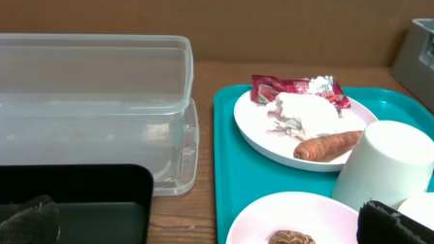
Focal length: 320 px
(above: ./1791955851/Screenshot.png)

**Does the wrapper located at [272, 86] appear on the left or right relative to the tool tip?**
Right.

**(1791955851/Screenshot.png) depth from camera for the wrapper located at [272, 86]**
Roughly 44.1 centimeters from the viewpoint.

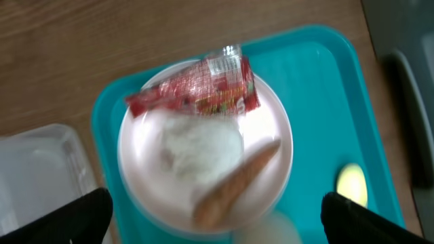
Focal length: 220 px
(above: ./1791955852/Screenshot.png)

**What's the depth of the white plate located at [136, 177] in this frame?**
I'd say 24.7 centimeters.

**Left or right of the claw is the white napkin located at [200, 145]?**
Hmm, left.

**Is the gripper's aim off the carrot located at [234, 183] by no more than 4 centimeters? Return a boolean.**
False

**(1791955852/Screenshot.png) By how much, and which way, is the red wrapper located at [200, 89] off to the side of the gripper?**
Best guess: 1.7 centimeters left.

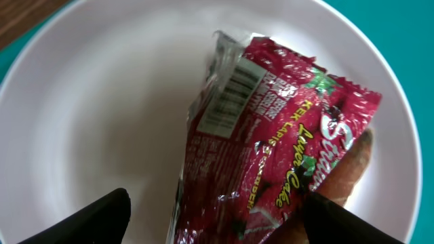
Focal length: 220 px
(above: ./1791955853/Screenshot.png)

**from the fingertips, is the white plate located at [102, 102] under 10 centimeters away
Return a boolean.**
True

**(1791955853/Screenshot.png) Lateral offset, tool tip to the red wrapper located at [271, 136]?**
Approximately 2.1 centimeters right.

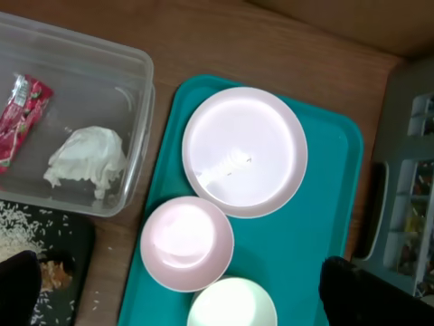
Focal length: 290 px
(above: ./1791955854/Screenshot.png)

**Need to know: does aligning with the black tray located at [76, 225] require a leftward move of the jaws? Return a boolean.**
True

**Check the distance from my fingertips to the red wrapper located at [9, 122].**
The fingertips are 37.0 centimeters from the red wrapper located at [9, 122].

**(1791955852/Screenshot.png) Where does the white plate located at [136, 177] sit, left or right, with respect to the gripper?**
Left, that's it.

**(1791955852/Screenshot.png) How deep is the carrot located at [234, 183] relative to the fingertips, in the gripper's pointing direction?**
10.9 centimeters ahead.

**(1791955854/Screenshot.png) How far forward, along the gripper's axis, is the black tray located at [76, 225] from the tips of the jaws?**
25.0 centimeters ahead.

